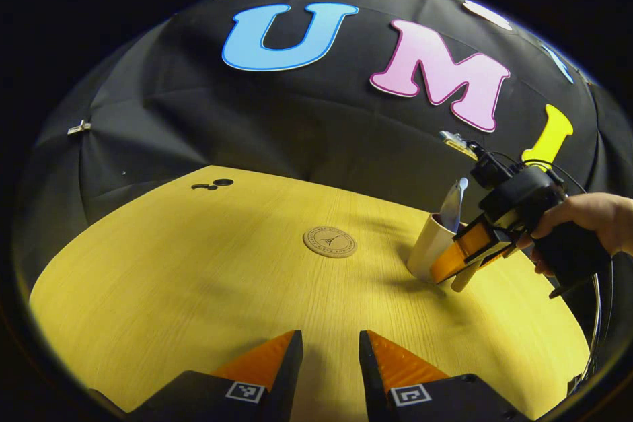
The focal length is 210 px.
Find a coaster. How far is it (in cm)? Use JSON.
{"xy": [329, 241], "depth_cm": 35.7}
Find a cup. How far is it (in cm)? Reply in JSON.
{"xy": [430, 247], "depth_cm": 30.7}
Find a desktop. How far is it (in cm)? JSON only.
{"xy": [175, 280], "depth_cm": 20.2}
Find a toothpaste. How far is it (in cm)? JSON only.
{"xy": [451, 208], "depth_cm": 30.1}
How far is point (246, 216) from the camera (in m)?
0.370
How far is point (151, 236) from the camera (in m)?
0.247
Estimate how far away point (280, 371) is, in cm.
8.9
